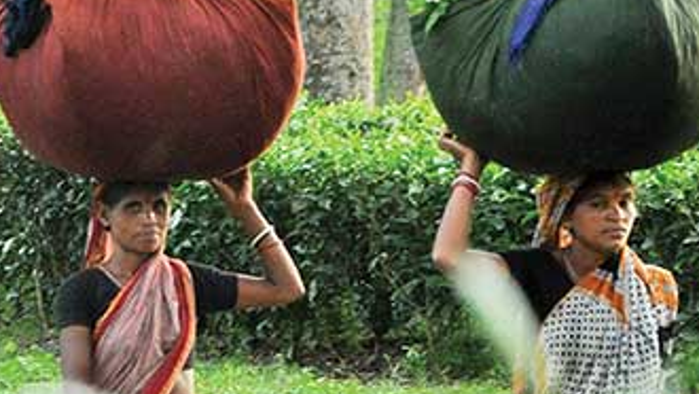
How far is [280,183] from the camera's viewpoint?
20.1 metres

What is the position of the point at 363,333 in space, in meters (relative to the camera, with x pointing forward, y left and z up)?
(19.75, -0.07, -0.68)

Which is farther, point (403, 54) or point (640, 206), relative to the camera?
point (403, 54)

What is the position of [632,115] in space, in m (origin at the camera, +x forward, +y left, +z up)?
(8.05, -0.57, 0.16)

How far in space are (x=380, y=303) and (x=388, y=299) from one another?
0.08 meters

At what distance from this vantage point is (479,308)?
3.18 m

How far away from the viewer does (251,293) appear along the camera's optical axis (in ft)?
31.0

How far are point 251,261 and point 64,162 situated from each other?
11.7 metres

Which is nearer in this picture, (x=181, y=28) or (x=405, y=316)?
(x=181, y=28)

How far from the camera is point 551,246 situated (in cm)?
891

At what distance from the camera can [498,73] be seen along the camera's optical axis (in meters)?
8.27

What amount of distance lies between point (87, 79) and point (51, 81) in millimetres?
124

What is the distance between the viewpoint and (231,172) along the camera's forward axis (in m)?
9.21

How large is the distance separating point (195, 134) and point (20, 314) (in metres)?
14.6

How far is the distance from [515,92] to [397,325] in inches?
446

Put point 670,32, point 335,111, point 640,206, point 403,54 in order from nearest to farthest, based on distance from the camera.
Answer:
point 670,32
point 640,206
point 335,111
point 403,54

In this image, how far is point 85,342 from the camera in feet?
29.9

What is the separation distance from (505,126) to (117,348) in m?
1.22

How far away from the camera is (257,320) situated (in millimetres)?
20416

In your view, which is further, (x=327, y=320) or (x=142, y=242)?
(x=327, y=320)

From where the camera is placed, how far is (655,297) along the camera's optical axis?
8.90 m

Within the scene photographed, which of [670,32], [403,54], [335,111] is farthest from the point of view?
[403,54]

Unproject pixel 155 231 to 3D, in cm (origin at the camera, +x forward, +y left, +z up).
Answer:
(914, 45, -8)
